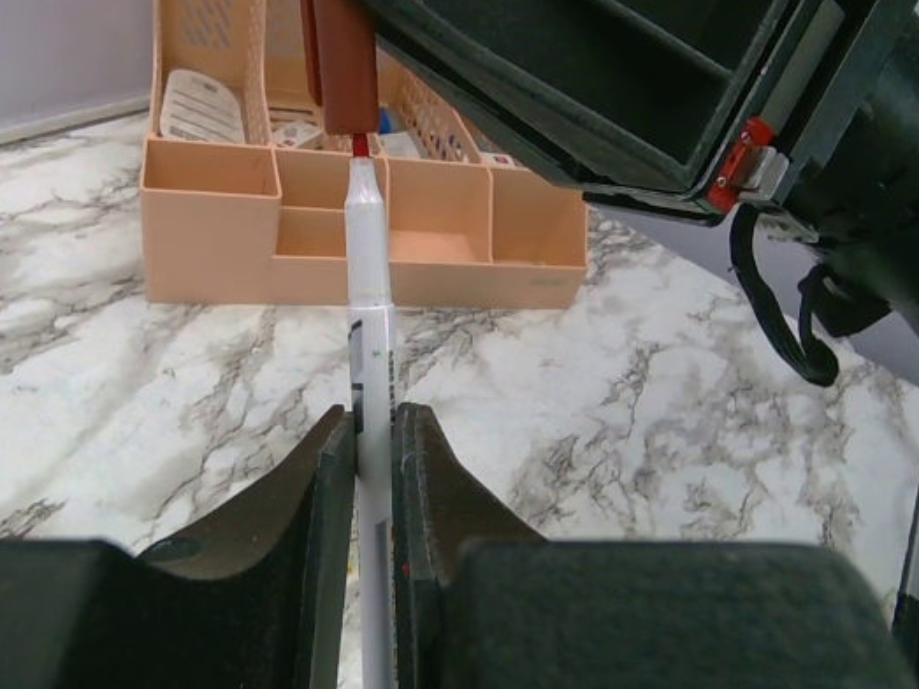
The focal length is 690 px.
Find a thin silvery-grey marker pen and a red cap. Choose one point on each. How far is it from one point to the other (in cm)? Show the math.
Thin silvery-grey marker pen: at (369, 292), depth ≈ 13.6 cm
Red cap: at (338, 46), depth ≈ 12.8 cm
Offset in the image plane ≈ 4.6 cm
Depth offset = 13.6 − 12.8 = 0.8 cm
Straight-line distance = √(offset in the image plane² + depth offset²) = √(4.6² + 0.8²) = 4.7 cm
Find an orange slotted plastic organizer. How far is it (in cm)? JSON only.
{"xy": [209, 239], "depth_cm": 43.8}
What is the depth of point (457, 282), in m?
0.52
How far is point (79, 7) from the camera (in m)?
0.59
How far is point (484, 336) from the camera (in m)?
0.51
